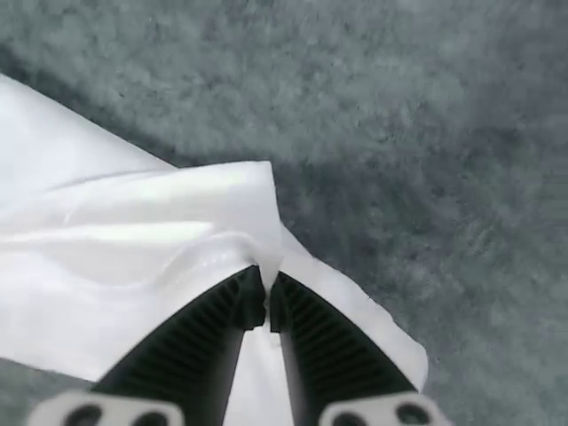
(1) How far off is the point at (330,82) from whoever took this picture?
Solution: About 0.146 meters from the camera.
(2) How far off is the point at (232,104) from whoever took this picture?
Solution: About 0.147 meters from the camera.
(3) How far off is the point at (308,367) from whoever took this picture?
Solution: About 0.089 meters from the camera.
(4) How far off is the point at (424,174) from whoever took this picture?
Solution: About 0.158 meters from the camera.
